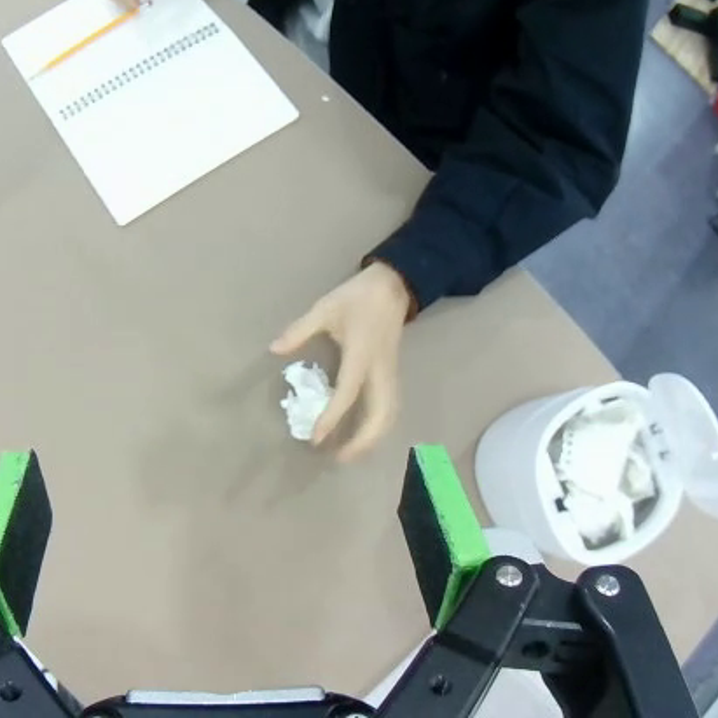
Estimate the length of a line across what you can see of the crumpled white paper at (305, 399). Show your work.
Physical size ≈ 6.7 cm
Edges: (301, 439), (309, 363)
Size in the image = √((309 - 301)² + (439 - 363)²) = 76 px
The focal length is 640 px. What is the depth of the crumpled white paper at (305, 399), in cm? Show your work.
Depth = focal length × physical size / size in the image = 640 × 6.7 / 76 = 56.4 cm
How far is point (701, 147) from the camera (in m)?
1.680
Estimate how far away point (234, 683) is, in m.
0.502
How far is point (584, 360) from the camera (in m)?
0.582
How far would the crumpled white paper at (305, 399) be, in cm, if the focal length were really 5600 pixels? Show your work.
Depth = focal length × physical size / size in the image = 5600 × 6.7 / 76 = 493.7 cm
